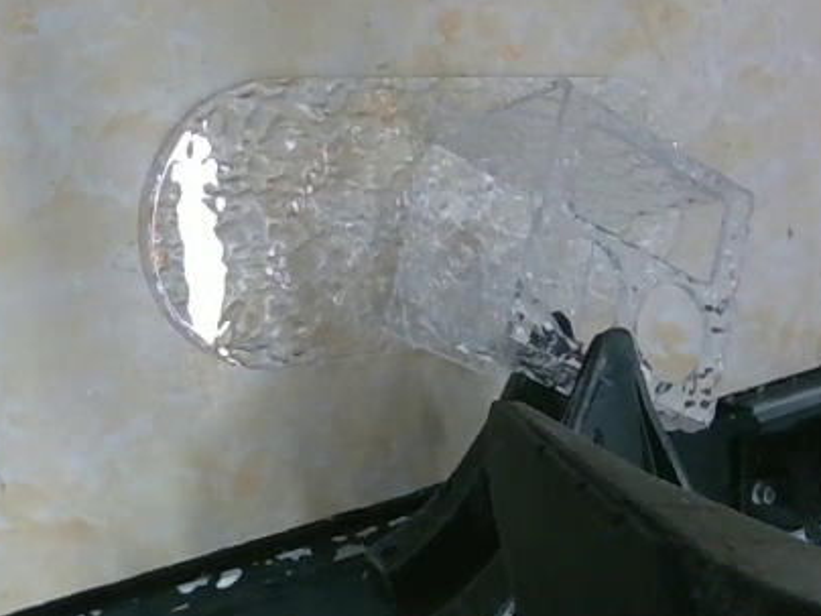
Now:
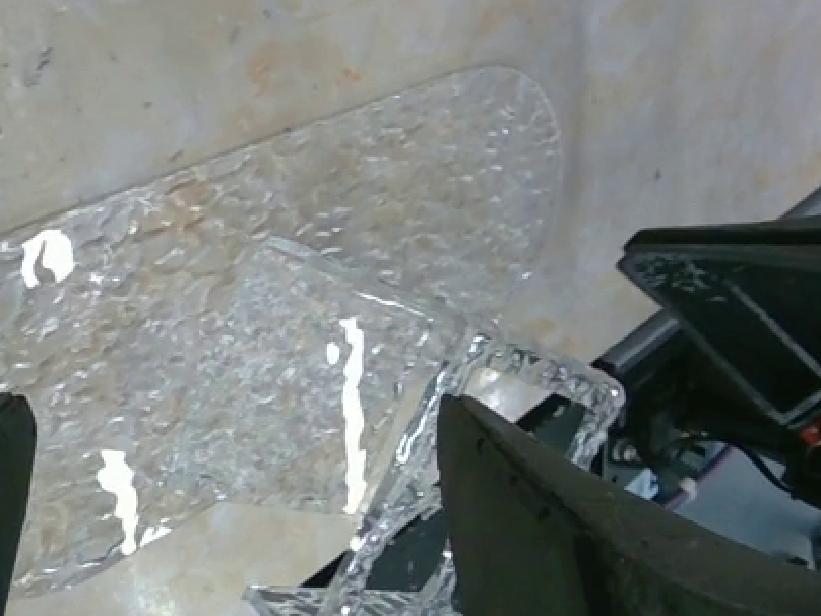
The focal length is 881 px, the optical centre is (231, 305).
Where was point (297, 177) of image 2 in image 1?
[466, 112]
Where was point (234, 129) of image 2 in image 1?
[425, 61]
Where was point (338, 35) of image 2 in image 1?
[505, 20]
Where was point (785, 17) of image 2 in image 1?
out of view
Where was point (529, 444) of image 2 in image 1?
on the gripper
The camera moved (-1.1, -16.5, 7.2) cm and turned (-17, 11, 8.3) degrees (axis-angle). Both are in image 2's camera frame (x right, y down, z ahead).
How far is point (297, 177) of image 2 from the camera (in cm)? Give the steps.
Same point in image 1: (466, 112)
Lens distortion: small
With the camera's turn undone = (466, 112) rotated by (17, -11, -8.3) degrees = (256, -203)
Shift in y = -203 - 177 = -380 px
Pixels from centre = -203 - 305 = -508 px
Depth = (focal length × move down - pixels from centre × move ahead) / shift = (881 × (-16.5) - (-508) × 7.2) / (-380) = (-14536.5 - (-3657.6)) / (-380) = -10878.9 / (-380) = 28.6 cm
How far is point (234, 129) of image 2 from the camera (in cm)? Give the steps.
Same point in image 1: (425, 61)
Lens distortion: small
With the camera's turn undone = (425, 61) rotated by (17, -11, -8.3) degrees = (205, -264)
Shift in y = -264 - 129 = -393 px
Pixels from centre = -264 - 305 = -569 px
Depth = (focal length × move down - pixels from centre × move ahead) / shift = (881 × (-16.5) - (-569) × 7.2) / (-393) = (-14536.5 - (-4096.8)) / (-393) = -10439.7 / (-393) = 26.6 cm
